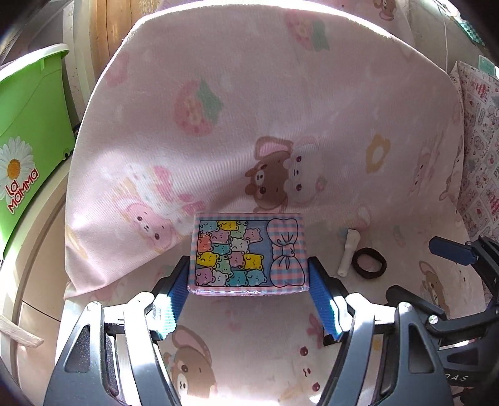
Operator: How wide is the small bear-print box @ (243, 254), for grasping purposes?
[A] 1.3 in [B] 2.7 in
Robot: B
